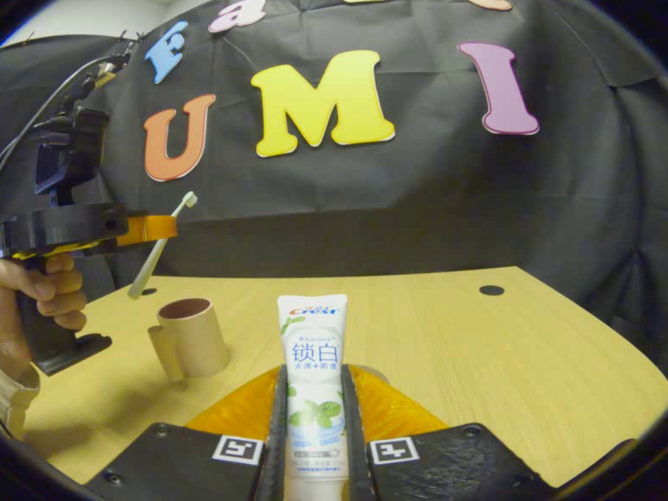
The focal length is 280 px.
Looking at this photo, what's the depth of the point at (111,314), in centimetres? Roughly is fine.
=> About 42cm.
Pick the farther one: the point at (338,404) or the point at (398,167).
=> The point at (398,167).
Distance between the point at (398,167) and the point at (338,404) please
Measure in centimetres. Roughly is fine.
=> About 55cm.
